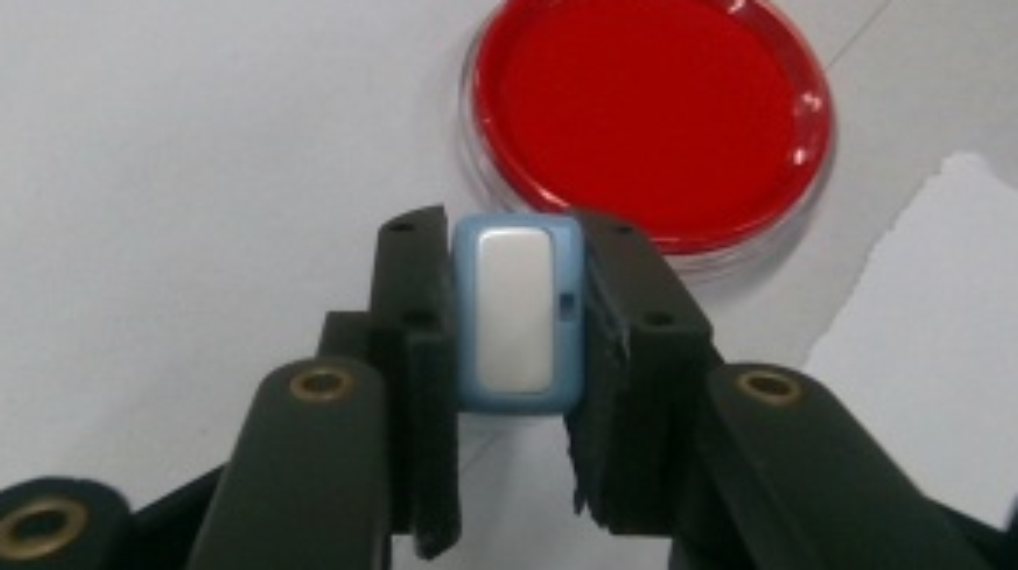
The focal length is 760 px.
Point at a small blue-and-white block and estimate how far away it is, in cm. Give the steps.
Position in the image: (515, 312)
Endpoints: (519, 215), (519, 414)
Size in the image = 414 - 215 = 199 px
Actual size: about 2.7 cm
Distance from the camera = focal length * actual size / size in the image = 760 * 2.7 / 199 = 10.3 cm
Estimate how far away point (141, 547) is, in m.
0.068
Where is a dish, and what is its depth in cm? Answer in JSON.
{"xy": [652, 96], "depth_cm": 16.1}
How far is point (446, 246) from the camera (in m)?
0.106
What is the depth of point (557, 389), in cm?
10.2
